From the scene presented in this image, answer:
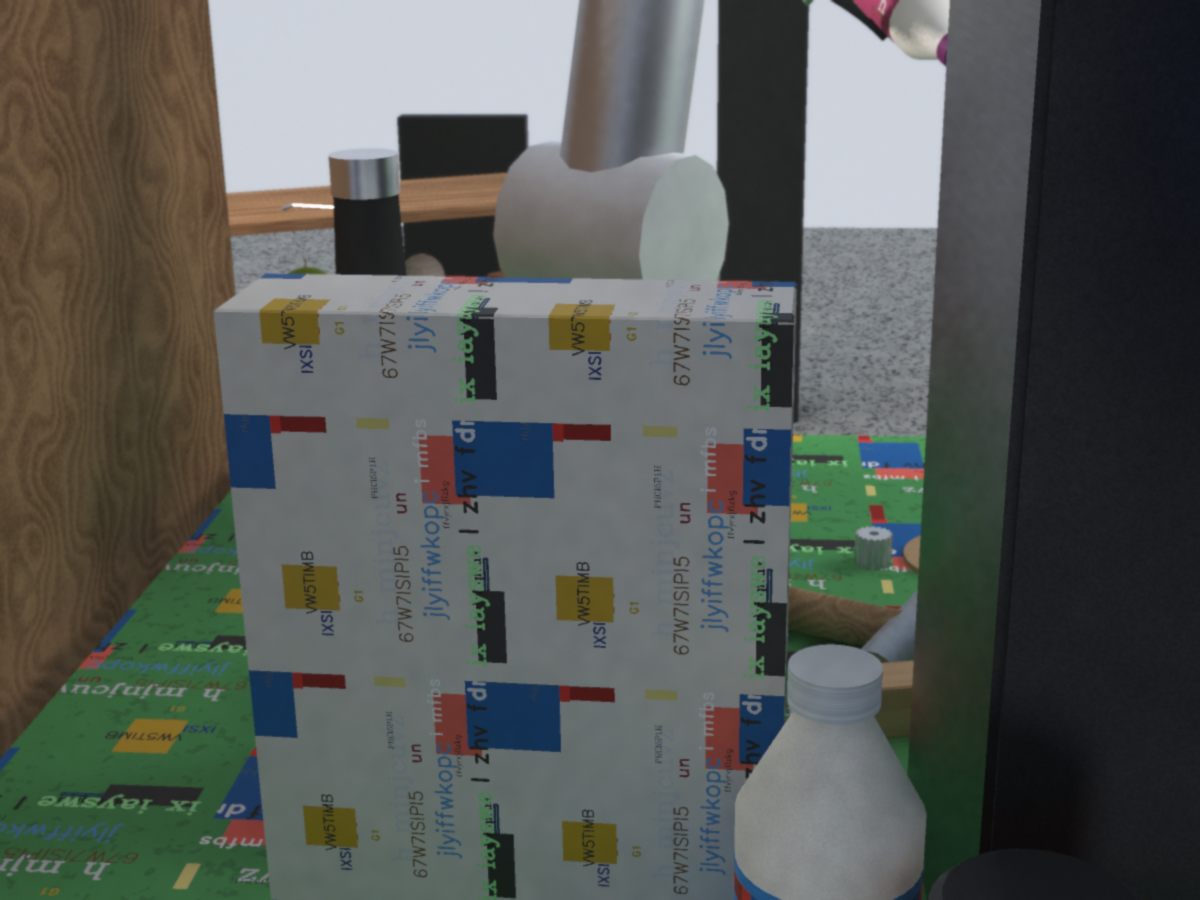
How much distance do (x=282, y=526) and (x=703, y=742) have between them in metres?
0.167

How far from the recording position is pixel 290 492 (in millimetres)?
564

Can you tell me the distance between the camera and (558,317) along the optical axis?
530 millimetres

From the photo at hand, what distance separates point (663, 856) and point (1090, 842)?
152 millimetres

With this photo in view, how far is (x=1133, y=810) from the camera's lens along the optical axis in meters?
0.523

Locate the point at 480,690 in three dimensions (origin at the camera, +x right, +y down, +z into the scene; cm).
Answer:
(-4.3, 8.6, 58.0)

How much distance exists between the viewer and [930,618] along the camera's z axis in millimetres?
692

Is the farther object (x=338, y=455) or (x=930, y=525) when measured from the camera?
(x=930, y=525)

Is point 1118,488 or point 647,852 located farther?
point 647,852

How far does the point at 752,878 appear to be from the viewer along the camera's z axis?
528 mm

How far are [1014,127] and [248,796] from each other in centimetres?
48.8

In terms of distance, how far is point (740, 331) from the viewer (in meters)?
0.523

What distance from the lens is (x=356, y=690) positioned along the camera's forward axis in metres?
0.587

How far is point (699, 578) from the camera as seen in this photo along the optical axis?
21.82 inches

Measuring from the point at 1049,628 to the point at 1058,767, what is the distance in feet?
0.162

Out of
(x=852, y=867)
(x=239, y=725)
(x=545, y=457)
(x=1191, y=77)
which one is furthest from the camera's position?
(x=239, y=725)

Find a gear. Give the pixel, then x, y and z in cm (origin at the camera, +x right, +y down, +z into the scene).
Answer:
[873,548], at (17.0, 6.1, 101.1)

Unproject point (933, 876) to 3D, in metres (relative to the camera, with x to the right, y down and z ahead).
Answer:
(0.137, 0.175, 0.666)
